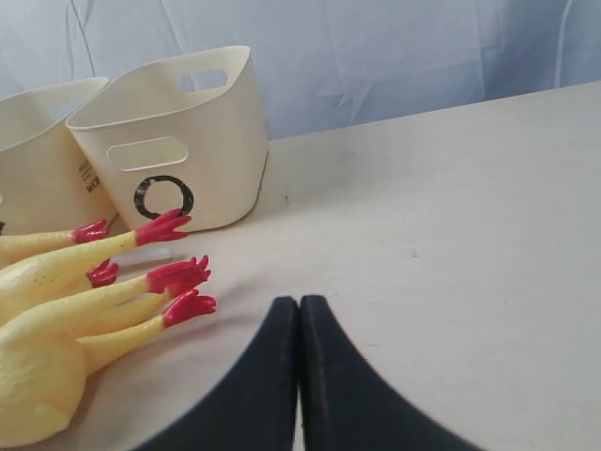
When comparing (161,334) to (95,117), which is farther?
(95,117)

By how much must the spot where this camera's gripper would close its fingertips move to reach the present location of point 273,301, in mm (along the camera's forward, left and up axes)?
(271, 21, -49)

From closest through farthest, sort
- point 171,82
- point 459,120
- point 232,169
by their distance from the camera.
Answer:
point 232,169, point 459,120, point 171,82

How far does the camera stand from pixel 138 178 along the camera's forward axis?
47.8 cm

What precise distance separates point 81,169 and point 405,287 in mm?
371

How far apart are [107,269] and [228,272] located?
0.123 m

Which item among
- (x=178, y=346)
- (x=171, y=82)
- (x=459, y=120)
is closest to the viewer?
(x=178, y=346)

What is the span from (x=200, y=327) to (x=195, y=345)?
0.062 ft

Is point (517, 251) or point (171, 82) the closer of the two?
point (517, 251)

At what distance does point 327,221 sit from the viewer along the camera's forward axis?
1.569ft

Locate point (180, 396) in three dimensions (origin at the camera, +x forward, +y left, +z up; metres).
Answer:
(0.333, 0.084, -0.136)

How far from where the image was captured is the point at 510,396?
11.14 inches

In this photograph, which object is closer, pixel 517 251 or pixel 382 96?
pixel 517 251

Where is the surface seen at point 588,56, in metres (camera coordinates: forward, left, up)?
(0.703, -0.436, 0.225)

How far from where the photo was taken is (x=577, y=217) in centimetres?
40.3

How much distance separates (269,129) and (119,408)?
0.583 meters

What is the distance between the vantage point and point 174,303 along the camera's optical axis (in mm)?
374

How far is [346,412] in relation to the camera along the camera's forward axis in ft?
0.222

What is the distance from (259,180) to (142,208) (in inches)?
5.61

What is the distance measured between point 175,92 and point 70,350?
44.9 cm

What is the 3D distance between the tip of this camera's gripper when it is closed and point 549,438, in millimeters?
218

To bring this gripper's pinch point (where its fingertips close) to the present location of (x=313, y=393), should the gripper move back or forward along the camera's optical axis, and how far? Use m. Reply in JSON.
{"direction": "back", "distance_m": 0.044}

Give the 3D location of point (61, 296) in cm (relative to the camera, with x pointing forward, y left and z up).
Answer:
(35.5, 18.0, -6.9)

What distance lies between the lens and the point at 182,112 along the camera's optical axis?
430 millimetres

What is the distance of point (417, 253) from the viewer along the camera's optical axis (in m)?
0.407

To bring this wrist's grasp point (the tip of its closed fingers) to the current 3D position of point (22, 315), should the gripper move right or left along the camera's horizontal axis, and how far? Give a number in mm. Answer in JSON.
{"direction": "left", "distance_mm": 182}

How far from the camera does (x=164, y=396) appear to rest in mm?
336
